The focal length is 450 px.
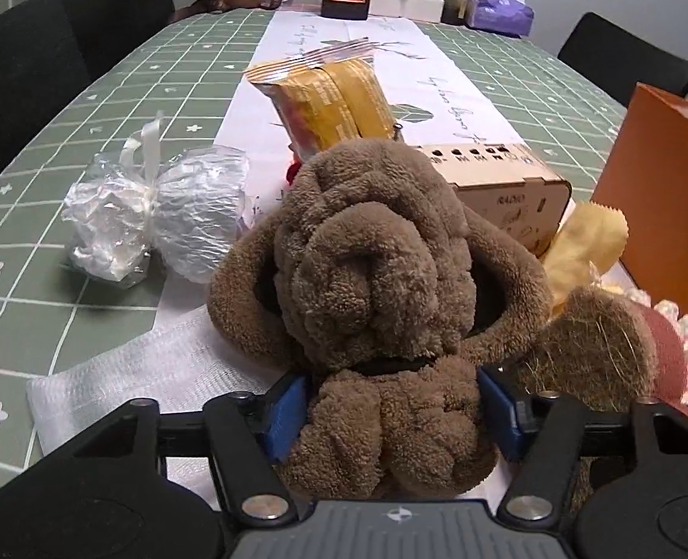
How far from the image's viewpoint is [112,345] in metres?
0.195

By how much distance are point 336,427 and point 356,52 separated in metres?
0.209

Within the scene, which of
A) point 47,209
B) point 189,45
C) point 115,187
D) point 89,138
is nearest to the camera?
point 115,187

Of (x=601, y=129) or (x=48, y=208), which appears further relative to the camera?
(x=601, y=129)

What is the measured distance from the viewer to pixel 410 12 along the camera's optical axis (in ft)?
2.819

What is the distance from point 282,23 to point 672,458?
0.843 metres

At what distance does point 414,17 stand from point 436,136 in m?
0.652

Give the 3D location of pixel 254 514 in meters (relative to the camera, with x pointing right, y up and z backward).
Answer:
(-0.014, -0.035, -0.061)

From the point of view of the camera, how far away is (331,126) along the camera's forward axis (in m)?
0.223

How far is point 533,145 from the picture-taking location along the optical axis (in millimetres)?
413

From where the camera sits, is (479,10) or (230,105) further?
(479,10)

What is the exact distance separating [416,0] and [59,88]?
30.26 inches

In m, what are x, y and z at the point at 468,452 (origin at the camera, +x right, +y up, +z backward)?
(0.036, -0.052, -0.122)

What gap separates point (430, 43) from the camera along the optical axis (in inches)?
27.49

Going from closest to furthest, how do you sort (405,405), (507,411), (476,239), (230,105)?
(507,411)
(405,405)
(476,239)
(230,105)

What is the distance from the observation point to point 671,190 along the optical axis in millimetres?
227

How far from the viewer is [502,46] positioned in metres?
0.788

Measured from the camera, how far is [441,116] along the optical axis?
0.436m

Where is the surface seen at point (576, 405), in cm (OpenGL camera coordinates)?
(5.4, -3.0, -9.3)

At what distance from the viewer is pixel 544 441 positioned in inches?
3.03

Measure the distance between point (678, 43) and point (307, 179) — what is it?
1479 millimetres

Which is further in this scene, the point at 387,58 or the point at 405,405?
the point at 387,58

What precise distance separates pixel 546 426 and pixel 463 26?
1.050 m
